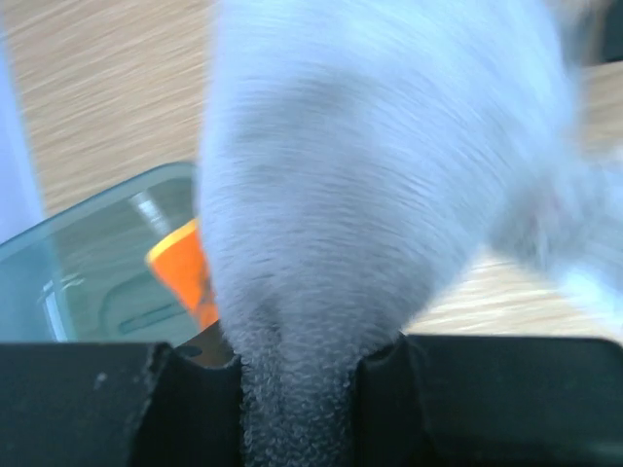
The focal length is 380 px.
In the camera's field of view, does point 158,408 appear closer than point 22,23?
Yes

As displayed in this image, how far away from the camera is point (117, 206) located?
43.5 cm

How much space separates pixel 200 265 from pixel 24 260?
0.27 meters

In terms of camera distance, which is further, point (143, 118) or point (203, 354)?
point (143, 118)

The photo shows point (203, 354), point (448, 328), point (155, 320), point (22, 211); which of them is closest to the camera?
point (203, 354)

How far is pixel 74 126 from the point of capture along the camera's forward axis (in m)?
0.45

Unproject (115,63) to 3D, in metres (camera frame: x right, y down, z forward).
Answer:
(-0.222, -0.194, 0.426)

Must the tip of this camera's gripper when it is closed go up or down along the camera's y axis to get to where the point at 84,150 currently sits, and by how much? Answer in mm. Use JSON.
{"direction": "up", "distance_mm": 118}

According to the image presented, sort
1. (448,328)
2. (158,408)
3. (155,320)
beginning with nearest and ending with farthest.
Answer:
1. (158,408)
2. (448,328)
3. (155,320)

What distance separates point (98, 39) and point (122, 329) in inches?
13.16

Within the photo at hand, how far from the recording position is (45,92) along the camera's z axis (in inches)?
17.84

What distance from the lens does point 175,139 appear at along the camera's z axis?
412 millimetres

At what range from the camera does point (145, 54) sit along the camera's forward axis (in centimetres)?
41.6

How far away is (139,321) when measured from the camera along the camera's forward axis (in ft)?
1.44

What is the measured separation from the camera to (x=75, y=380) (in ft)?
0.10

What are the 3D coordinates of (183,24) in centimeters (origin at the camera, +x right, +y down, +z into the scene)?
(-13.7, -22.4, 40.2)

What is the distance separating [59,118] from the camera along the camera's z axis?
1.476 feet

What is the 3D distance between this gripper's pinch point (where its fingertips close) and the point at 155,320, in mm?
343

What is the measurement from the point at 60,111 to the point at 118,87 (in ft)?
0.28

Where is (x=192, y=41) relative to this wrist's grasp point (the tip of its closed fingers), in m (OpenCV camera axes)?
(-0.124, -0.224, 0.251)

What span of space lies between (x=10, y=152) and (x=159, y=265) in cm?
31.3

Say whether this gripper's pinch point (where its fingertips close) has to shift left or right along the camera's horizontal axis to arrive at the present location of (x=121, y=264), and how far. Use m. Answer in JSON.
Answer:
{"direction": "left", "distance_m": 0.218}

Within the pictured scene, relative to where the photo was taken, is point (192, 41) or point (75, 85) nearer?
point (192, 41)

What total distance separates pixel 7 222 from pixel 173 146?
0.25 m

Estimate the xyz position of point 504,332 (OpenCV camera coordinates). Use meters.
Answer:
(0.173, 0.087, 0.342)

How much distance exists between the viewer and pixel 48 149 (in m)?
0.46

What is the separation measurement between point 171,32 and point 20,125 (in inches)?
9.20
